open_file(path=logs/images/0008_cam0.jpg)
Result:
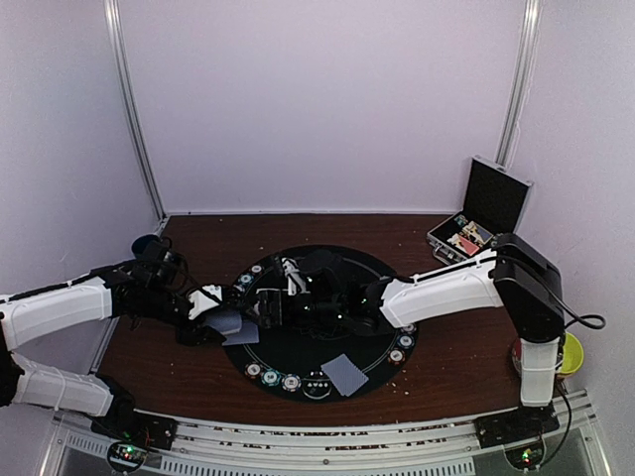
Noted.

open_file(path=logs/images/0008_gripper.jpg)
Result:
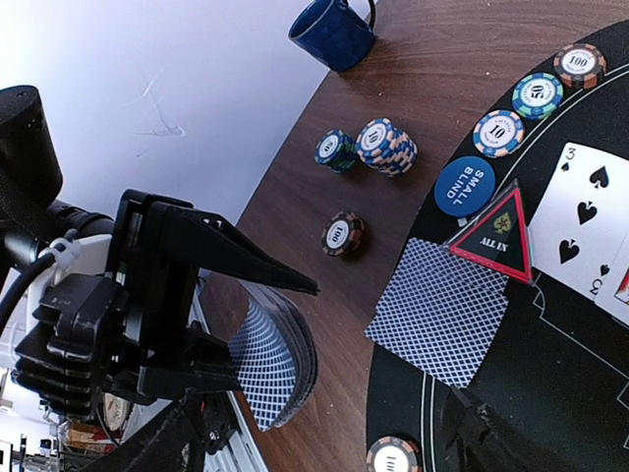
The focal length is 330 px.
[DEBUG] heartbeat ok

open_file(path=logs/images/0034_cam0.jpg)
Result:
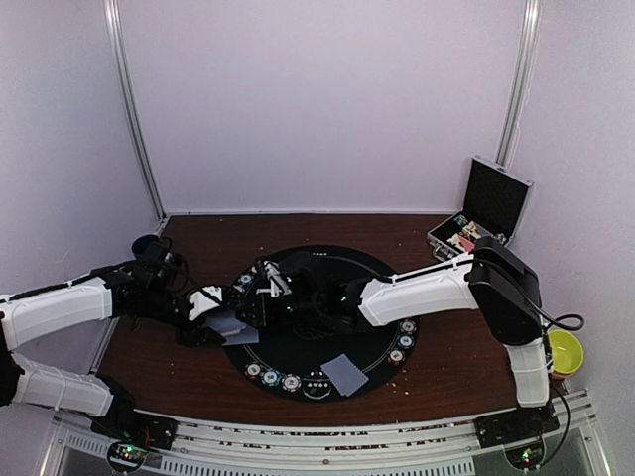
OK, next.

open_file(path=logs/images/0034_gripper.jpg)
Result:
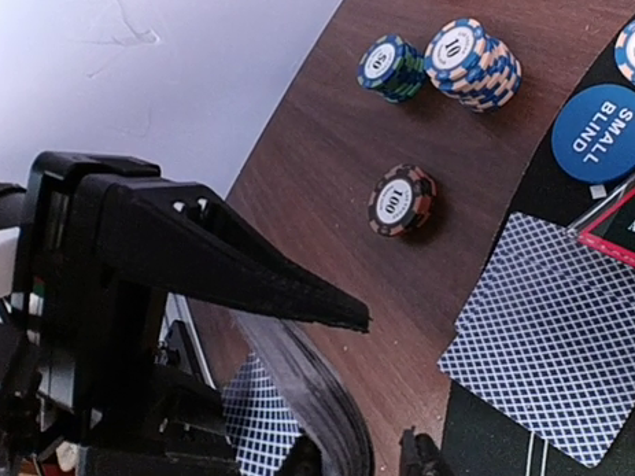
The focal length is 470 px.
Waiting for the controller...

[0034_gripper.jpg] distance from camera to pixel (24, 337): 0.085 m
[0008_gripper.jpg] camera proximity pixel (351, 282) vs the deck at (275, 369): the deck at (275, 369)
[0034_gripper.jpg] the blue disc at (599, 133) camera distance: 0.172 m
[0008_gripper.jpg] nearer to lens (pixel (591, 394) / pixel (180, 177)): pixel (591, 394)
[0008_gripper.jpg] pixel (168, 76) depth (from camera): 0.418 m
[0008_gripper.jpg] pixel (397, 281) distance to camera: 0.238 m
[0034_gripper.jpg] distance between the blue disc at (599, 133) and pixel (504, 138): 0.057 m
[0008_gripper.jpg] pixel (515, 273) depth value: 0.173 m
